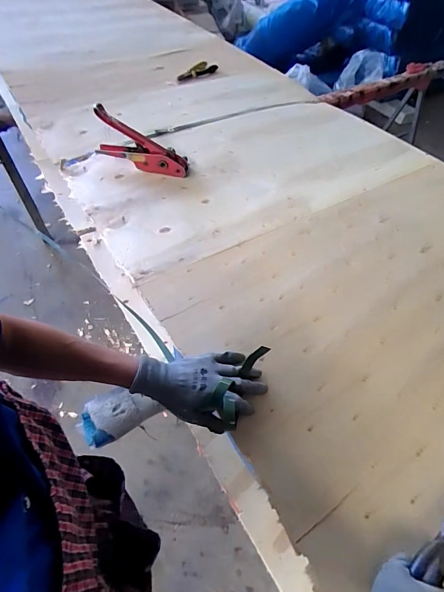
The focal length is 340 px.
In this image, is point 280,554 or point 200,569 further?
point 200,569

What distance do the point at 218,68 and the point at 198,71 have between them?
3.25 inches

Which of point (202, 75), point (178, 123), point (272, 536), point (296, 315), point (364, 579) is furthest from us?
point (202, 75)

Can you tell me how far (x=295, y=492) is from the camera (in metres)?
0.488

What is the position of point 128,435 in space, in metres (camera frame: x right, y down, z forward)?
(-0.394, 0.592, 1.456)

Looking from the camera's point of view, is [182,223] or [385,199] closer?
[182,223]

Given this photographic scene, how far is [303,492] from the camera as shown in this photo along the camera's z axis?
1.605 ft

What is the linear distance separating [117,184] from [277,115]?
0.600 metres

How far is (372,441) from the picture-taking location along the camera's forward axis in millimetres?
545

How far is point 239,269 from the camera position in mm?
701

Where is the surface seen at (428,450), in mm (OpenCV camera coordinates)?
(333, 249, 556)

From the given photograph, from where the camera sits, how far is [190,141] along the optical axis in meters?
1.025

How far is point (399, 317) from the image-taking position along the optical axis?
26.27 inches

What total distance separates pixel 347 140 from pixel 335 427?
89.9 centimetres

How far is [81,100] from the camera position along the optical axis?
44.52 inches

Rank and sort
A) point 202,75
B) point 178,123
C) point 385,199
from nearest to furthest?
point 385,199 < point 178,123 < point 202,75

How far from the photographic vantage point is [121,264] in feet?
2.298

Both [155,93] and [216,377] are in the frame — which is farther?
[155,93]

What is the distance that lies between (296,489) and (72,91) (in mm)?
1339

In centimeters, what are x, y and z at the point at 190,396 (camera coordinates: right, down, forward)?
(-4.5, 14.5, 49.8)

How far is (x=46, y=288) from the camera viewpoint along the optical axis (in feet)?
6.618

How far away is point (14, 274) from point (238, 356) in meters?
1.974

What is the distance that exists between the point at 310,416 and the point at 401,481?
0.543ft
